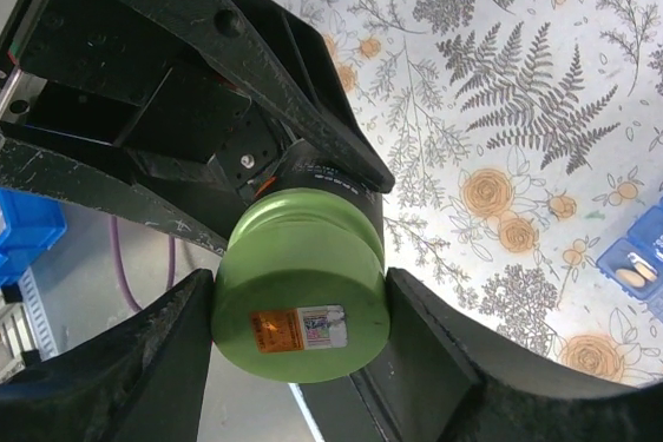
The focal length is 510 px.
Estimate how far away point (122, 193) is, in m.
0.186
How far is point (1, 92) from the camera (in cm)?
17.1
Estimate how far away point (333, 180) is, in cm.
17.2
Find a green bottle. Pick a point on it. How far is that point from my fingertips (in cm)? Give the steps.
Where the fingertips would meet: at (300, 274), depth ~ 14.9 cm
Green bottle: at (300, 315), depth ~ 13.1 cm
Ahead = object depth - fingertip depth = 13.1 - 14.9 = -1.8 cm
Right of the fingertips ~ 0.0 cm
Down from the fingertips ~ 0.8 cm
Distance = sqrt(ahead**2 + right**2 + down**2) = sqrt((-1.8)**2 + 0.0**2 + 0.8**2) = 2.0 cm
